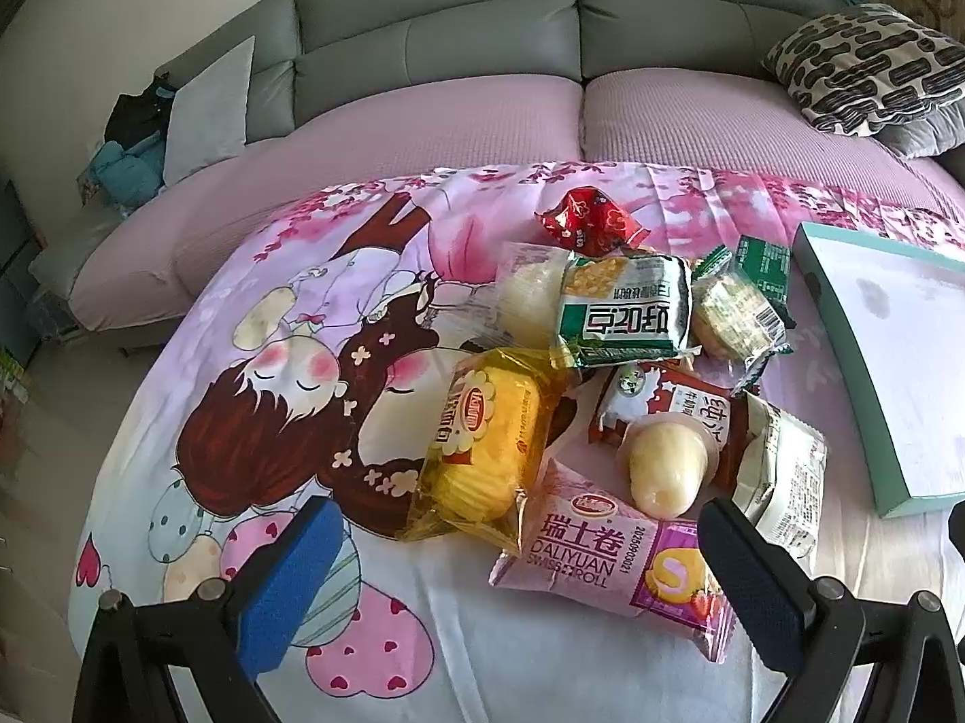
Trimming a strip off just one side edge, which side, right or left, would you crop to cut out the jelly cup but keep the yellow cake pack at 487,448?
right
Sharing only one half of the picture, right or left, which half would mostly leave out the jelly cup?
left
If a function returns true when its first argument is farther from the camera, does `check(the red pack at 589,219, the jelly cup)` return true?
yes
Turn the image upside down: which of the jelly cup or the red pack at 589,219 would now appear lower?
the red pack
